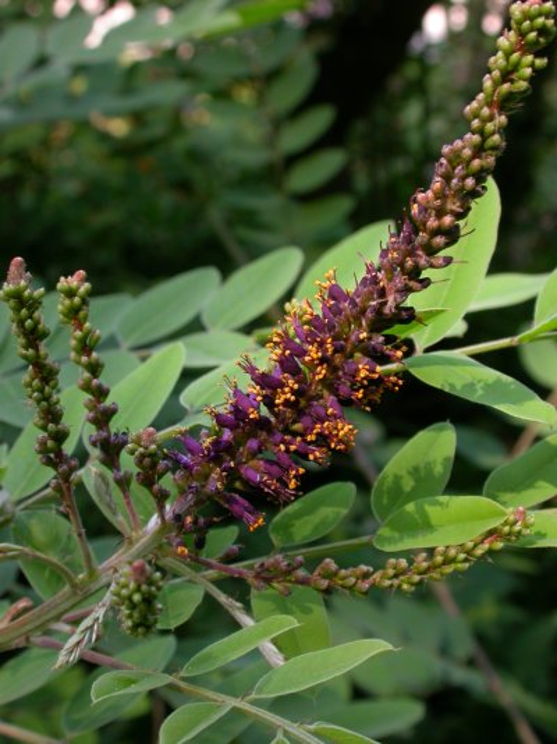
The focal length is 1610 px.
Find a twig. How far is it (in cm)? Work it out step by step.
Position in the image: (229, 608)
Endpoints: (165, 559), (283, 661)
Apparent size = sqrt((283 - 165)^2 + (661 - 559)^2) = 156 px
Actual size: about 3.5 cm
Depth = focal length * actual size / apparent size = 1610 * 3.5 / 156 = 36.1 cm
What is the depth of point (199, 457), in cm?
34.9
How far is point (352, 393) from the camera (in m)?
0.344
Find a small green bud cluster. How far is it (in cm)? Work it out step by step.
Position in the image: (91, 379)
Endpoints: (68, 279), (135, 527)
Apparent size = sqrt((135 - 68)^2 + (527 - 279)^2) = 257 px
Actual size: about 5.4 cm
Depth = focal length * actual size / apparent size = 1610 * 5.4 / 257 = 33.8 cm
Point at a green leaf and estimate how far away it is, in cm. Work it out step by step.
Position in the image: (461, 270)
Endpoints: (422, 349), (497, 190)
Apparent size = sqrt((497 - 422)^2 + (349 - 190)^2) = 176 px
Actual size: about 4.2 cm
Depth = focal length * actual size / apparent size = 1610 * 4.2 / 176 = 38.4 cm
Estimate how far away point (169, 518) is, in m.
0.348
